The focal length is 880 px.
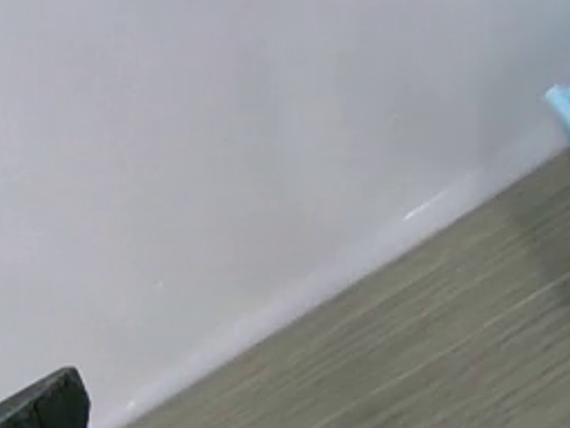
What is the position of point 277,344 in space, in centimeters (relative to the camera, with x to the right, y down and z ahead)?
(-0.2, 4.9, 32.9)

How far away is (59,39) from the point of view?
22.2cm

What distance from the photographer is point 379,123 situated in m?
0.275

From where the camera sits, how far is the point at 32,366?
0.317 meters

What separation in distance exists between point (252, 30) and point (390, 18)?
0.128 feet

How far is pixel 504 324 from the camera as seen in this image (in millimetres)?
282

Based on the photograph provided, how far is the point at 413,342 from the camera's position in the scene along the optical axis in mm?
297

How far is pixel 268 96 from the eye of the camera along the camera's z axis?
25.4 cm

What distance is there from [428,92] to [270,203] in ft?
0.205

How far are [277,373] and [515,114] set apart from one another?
12.7 cm

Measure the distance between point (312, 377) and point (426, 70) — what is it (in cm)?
11.9

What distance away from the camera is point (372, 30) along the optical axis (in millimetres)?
246

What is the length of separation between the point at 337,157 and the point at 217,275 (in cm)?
6.2

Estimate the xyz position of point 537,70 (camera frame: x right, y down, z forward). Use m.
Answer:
(0.081, -0.046, 0.275)

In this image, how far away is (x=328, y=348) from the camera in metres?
0.315

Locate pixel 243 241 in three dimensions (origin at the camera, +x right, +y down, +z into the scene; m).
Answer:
(-0.013, 0.010, 0.300)

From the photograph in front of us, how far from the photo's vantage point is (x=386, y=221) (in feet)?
1.028

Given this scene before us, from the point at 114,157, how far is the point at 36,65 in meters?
0.038
